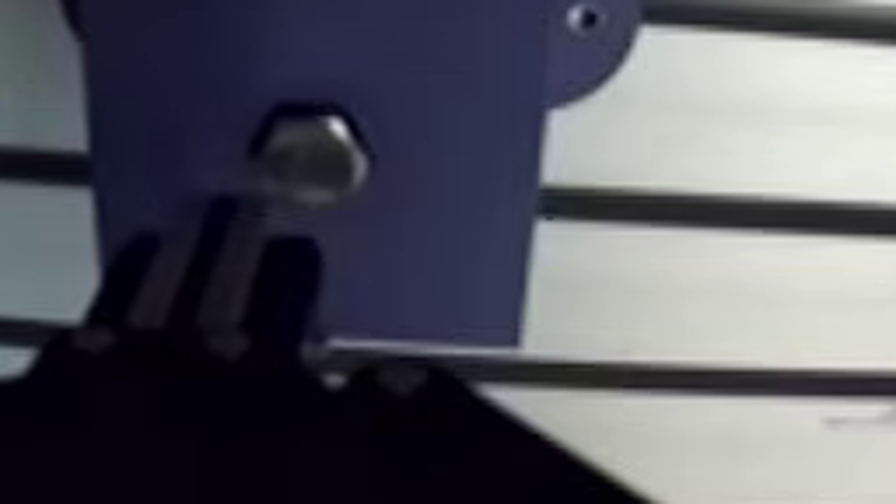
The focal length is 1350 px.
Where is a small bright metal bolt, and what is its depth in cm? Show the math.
Location: (306, 148)
Opposite edges: (257, 161), (369, 161)
Size in pixels = 369 - 257 = 112 px
True size ~ 1.8 cm
Distance from the camera = focal length * true size / size in pixels = 1350 * 1.8 / 112 = 21.7 cm
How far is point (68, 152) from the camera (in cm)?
30.3
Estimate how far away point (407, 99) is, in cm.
21.1
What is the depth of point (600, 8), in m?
0.269
